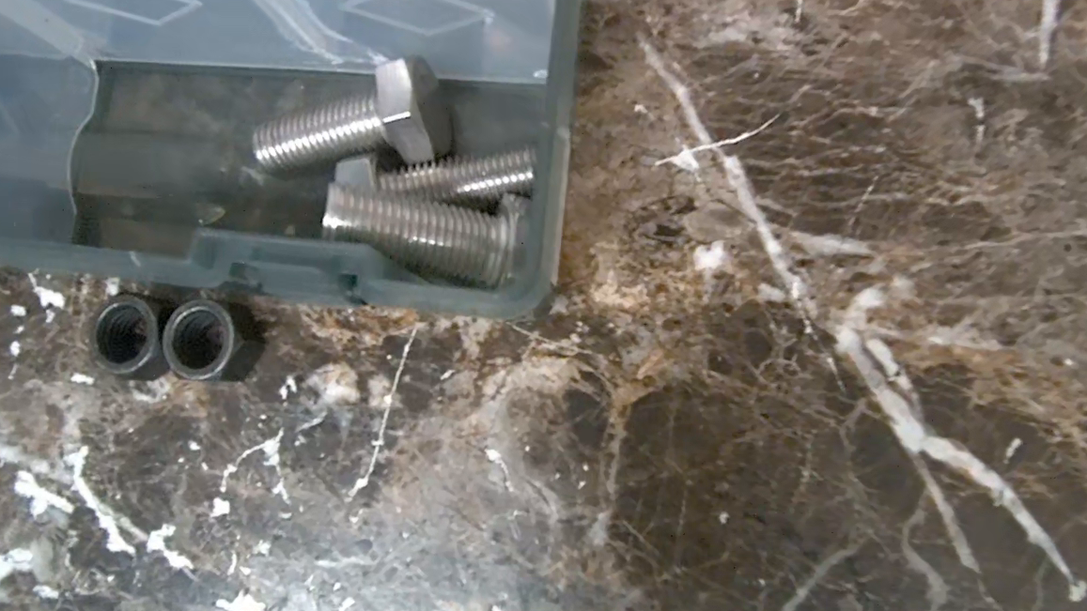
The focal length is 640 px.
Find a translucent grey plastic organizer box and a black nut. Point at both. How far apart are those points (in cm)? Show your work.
Translucent grey plastic organizer box: pixel (94, 14), depth ≈ 16.3 cm
Black nut: pixel (213, 346), depth ≈ 18.1 cm
Gap in the image plane ≈ 8.4 cm
Depth gap = 18.1 - 16.3 = 1.8 cm
Distance = √(gap in the image plane² + depth gap²) = √(8.4² + 1.8²) = 8.6 cm
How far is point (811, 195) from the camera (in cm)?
16.9
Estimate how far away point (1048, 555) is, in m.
0.15
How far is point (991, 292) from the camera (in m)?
0.16
